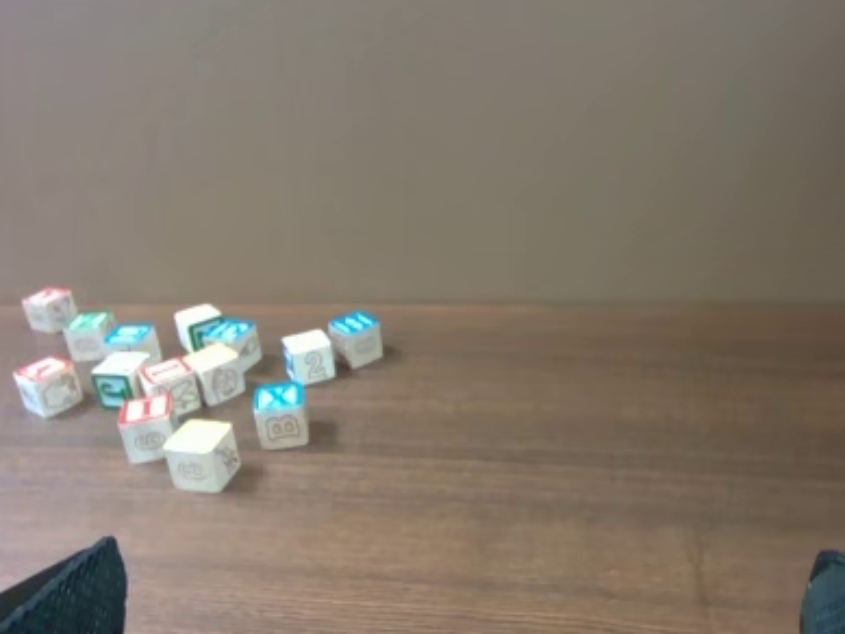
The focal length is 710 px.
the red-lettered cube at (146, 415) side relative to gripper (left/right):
left
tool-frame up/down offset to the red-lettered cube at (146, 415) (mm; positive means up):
-161
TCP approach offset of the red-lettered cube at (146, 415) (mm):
300
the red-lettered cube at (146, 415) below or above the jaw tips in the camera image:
above
